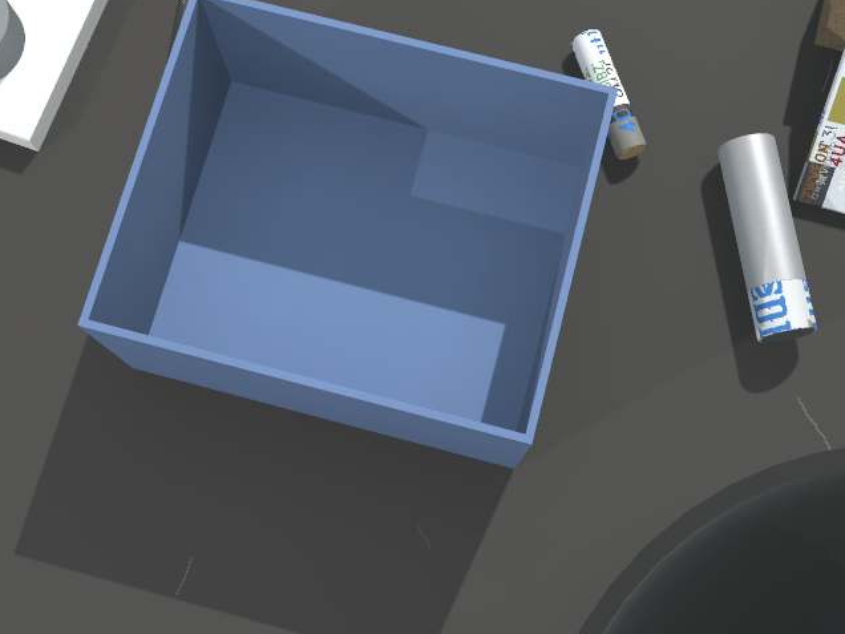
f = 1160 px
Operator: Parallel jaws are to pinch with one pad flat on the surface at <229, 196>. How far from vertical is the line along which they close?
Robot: 0°
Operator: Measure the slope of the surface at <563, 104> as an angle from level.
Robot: 90°
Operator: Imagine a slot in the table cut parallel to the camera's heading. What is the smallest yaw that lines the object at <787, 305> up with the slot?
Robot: 8°
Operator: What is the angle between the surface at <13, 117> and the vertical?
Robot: 90°
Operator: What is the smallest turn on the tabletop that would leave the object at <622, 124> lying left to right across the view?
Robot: 71°
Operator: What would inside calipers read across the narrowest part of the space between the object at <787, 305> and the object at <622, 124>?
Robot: 23 millimeters
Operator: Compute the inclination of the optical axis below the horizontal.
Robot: 77°
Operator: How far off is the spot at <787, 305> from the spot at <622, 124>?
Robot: 79 millimeters
